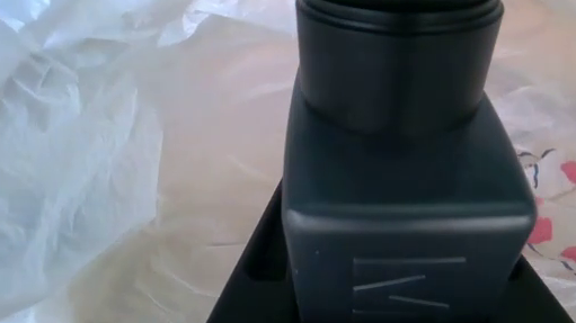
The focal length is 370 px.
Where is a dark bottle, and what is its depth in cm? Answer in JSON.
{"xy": [409, 212], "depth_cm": 5.2}
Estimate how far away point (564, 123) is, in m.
0.201
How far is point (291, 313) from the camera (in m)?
0.071
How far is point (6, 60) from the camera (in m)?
0.080
